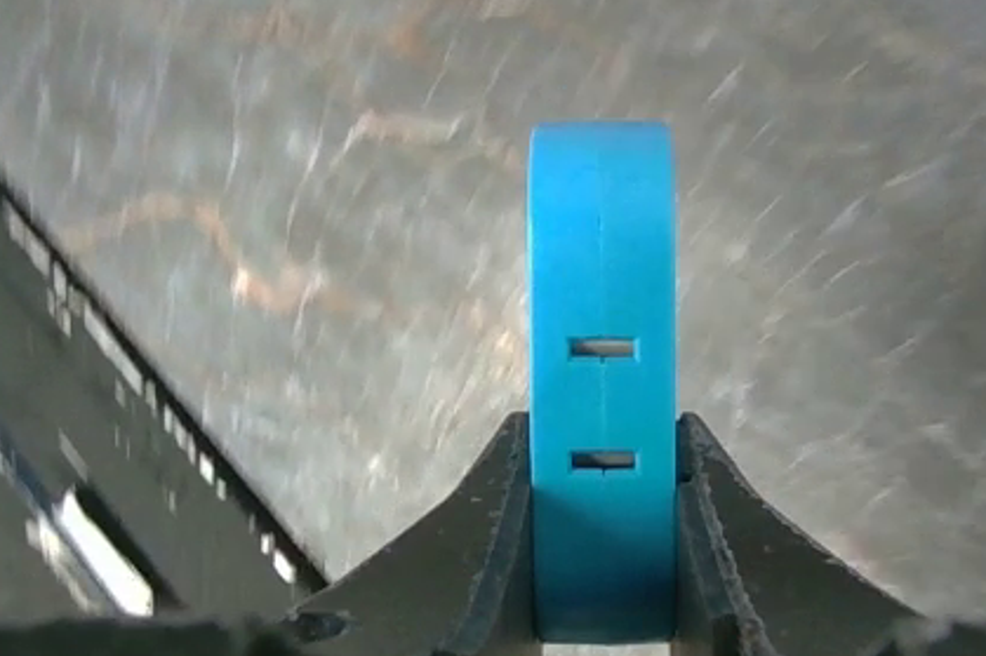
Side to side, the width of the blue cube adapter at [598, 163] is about 16 mm.
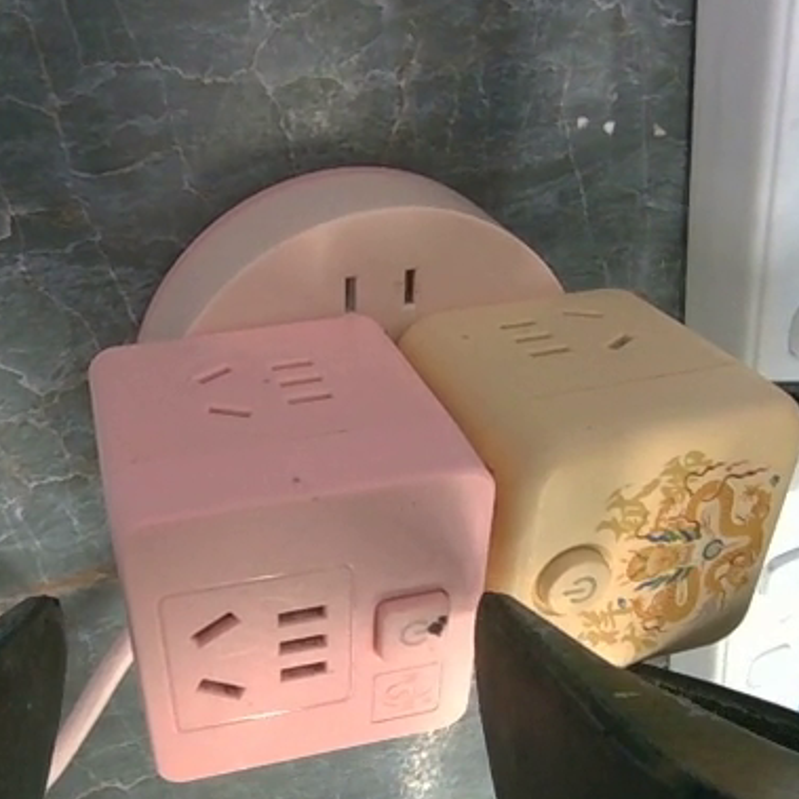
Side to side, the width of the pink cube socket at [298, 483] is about 57 mm.
